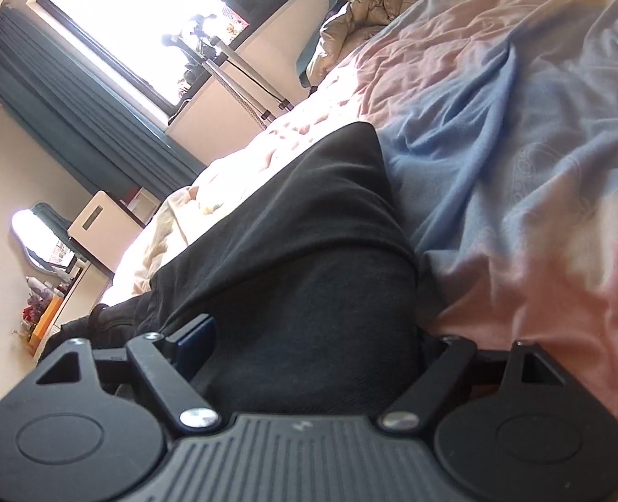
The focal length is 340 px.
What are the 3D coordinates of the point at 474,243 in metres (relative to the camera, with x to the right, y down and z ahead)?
(0.072, -0.003, 0.137)

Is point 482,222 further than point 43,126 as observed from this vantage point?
No

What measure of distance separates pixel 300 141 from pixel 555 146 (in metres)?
0.36

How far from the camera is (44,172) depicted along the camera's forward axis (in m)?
1.69

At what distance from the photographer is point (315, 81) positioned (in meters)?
1.17

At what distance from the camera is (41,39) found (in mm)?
1269

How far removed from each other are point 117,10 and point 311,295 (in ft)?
7.38

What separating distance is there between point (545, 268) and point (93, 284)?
64.41 inches

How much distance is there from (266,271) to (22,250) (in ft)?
6.47

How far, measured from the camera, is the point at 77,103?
61.29 inches

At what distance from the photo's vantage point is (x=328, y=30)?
99.7 cm

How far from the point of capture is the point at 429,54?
1.121 feet

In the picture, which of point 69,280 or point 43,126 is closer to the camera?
point 69,280

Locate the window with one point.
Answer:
[161,22]

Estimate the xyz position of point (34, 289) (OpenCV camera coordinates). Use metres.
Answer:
(-1.286, 0.196, 1.220)

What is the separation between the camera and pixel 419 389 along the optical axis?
0.07 metres

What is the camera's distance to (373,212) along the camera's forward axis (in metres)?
0.16

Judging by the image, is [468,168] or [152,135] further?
[152,135]
